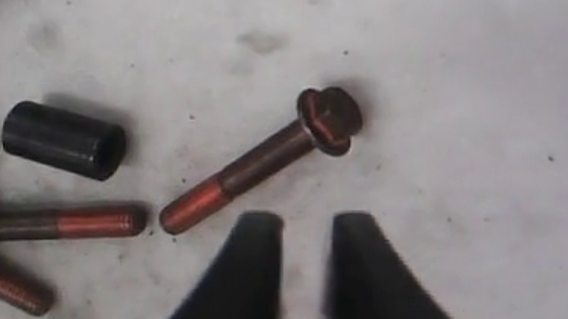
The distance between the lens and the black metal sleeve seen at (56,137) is 23.6 centimetres.
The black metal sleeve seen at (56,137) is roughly 1.7 centimetres across.
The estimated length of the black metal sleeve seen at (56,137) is 3.9 centimetres.
